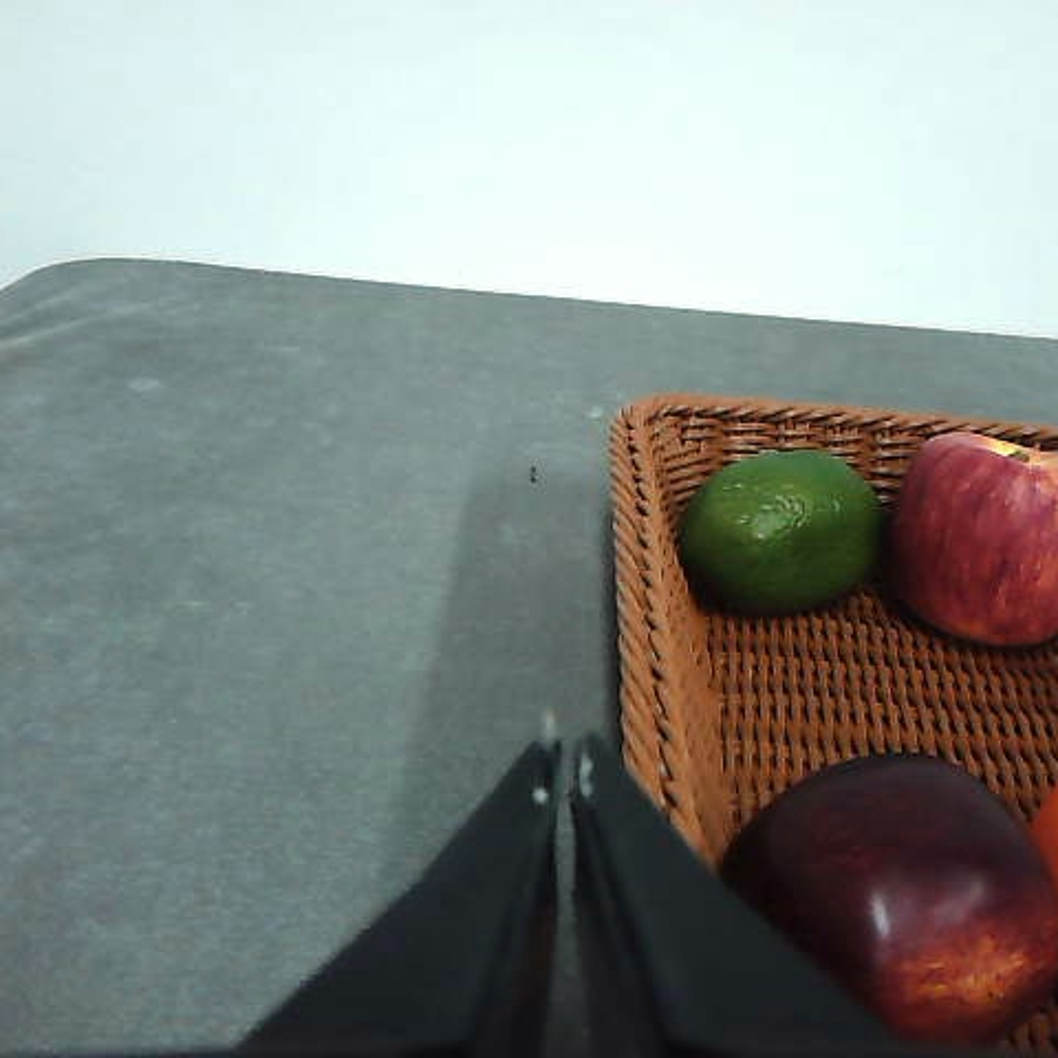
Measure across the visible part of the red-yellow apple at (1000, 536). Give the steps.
Physical size: about 6.8 cm
Endpoints: (977, 640), (1020, 447)
Size in the image = sqrt((1020 - 977)^2 + (640 - 447)^2) = 198 px
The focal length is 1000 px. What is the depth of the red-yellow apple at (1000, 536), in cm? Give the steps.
Distance from the camera = focal length * physical size / size in the image = 1000 * 6.8 / 198 = 34.3 cm
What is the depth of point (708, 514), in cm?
34.6
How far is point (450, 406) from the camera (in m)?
0.541
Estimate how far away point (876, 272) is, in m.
0.715
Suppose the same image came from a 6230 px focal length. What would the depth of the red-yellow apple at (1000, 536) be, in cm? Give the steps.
Distance from the camera = focal length * physical size / size in the image = 6230 * 6.8 / 198 = 214.0 cm
